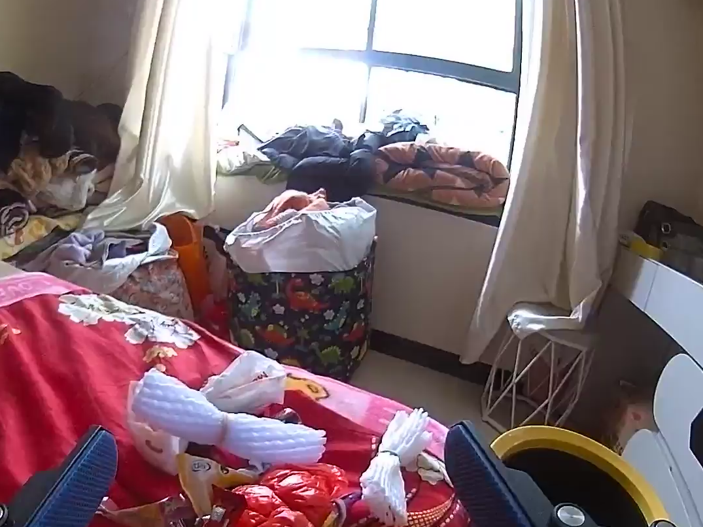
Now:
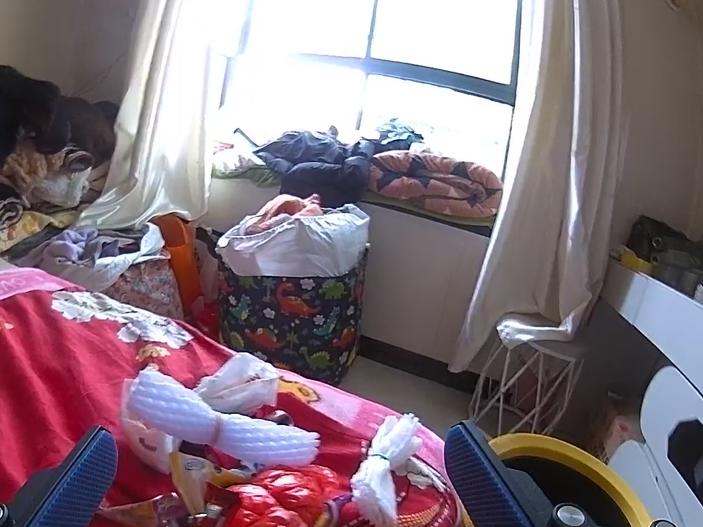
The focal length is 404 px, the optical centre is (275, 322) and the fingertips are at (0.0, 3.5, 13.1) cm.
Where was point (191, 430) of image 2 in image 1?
[197, 431]
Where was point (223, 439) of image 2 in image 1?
[229, 439]
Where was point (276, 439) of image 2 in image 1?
[283, 437]
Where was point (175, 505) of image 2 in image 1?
[182, 507]
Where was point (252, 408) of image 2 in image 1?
[260, 407]
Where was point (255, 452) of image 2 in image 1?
[262, 452]
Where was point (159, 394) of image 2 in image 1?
[164, 395]
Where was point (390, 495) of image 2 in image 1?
[400, 493]
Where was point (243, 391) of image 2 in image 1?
[250, 390]
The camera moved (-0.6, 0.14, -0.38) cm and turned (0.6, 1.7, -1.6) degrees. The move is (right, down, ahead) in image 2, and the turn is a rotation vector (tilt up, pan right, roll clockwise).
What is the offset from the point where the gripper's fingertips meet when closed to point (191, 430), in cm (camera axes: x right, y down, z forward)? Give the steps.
Match in image 1: (197, 431)
Lens distortion: too large to triangulate
Depth ≈ 29.3 cm
Right of the camera ≈ -6.4 cm
Down from the camera ≈ 8.1 cm
Offset = (right, down, depth) - fingertips = (-6.4, 8.1, 29.3) - (0.0, 3.5, 13.1) = (-6.4, 4.6, 16.2) cm
Would the fingertips close on that exact spot? no
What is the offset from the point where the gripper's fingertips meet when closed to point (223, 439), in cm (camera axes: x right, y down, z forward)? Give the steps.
Match in image 1: (229, 439)
Lens distortion: too large to triangulate
Depth ≈ 30.0 cm
Right of the camera ≈ -4.0 cm
Down from the camera ≈ 9.0 cm
Offset = (right, down, depth) - fingertips = (-4.0, 9.0, 30.0) - (0.0, 3.5, 13.1) = (-4.0, 5.5, 16.9) cm
Would the fingertips close on that exact spot? no
